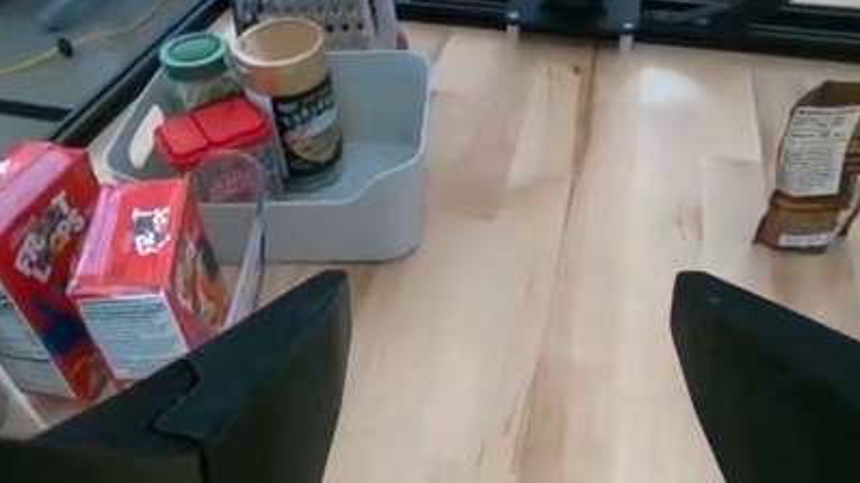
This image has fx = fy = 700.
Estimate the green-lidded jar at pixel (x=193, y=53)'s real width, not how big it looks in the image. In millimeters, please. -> 38 millimeters
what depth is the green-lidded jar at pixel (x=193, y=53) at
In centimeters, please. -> Estimated at 46 centimeters.
